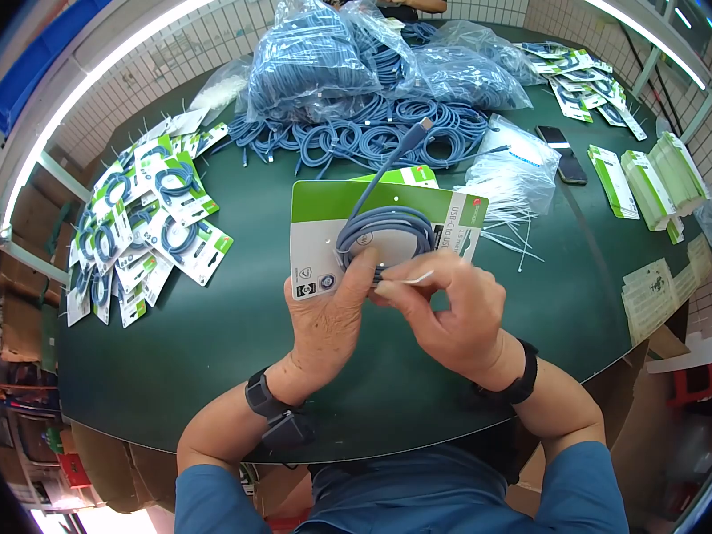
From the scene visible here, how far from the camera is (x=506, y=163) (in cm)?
41.0

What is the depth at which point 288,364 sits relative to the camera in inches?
9.61

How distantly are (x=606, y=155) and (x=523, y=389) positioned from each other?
2.018ft

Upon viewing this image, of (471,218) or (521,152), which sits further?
(521,152)

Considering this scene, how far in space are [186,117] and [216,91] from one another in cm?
11.9

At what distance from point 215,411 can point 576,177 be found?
2.344 ft

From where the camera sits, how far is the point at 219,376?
367 millimetres

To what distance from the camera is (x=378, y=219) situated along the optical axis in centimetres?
19.4

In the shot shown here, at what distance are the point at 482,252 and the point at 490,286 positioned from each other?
22.8 cm

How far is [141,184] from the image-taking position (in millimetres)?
442

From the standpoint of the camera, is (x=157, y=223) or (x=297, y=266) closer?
(x=297, y=266)

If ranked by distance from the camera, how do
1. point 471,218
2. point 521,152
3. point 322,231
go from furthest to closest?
point 521,152 > point 471,218 > point 322,231

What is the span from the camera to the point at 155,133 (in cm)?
61.2

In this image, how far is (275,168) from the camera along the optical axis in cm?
49.9

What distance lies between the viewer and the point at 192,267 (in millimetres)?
422

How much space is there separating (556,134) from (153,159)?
3.010 ft

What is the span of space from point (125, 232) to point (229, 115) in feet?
1.342

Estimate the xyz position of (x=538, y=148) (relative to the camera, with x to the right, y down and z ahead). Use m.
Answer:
(0.359, -0.234, 0.414)

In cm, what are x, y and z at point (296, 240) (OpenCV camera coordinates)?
(-4.5, -2.0, 20.3)

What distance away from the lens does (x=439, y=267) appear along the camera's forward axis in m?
0.174

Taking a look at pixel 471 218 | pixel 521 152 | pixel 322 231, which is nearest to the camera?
pixel 322 231

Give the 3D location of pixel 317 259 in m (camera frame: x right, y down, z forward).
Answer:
(-0.031, -0.006, 0.219)
